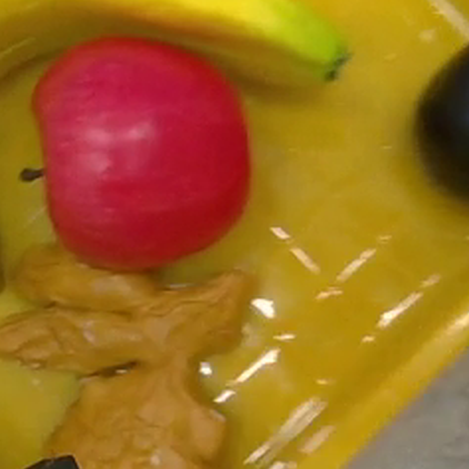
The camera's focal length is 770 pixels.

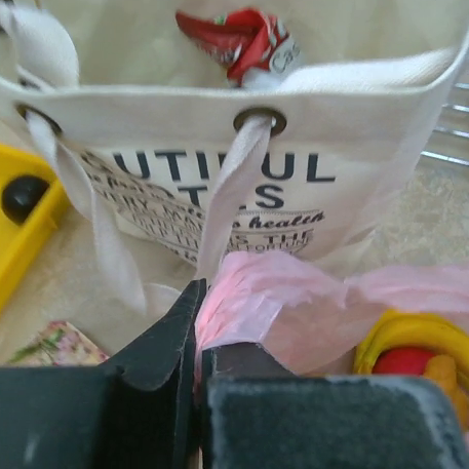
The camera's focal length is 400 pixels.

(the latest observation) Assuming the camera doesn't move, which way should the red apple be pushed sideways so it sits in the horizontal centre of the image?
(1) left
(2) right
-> (1)
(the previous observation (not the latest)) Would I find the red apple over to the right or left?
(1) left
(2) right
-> (1)
